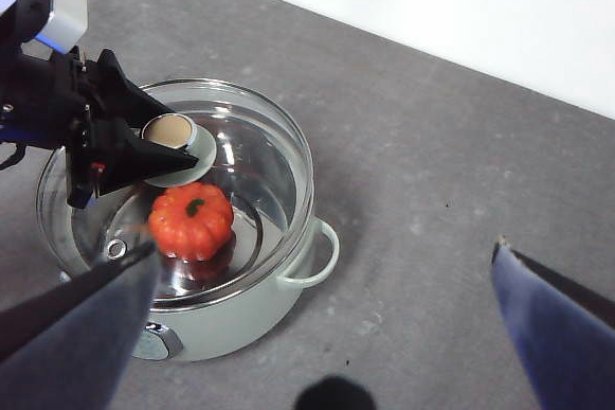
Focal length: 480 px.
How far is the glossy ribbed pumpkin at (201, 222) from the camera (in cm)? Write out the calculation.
Actual span ≈ 7.9 cm
Opposite edges: (148, 222), (232, 222)
Span in pixels = 232 - 148 = 84 px
Depth = focal length · actual span / span in pixels = 480 · 7.9 / 84 = 45.1 cm
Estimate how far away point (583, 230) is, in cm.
60.7
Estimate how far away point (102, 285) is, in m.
0.10
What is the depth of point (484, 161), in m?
0.67
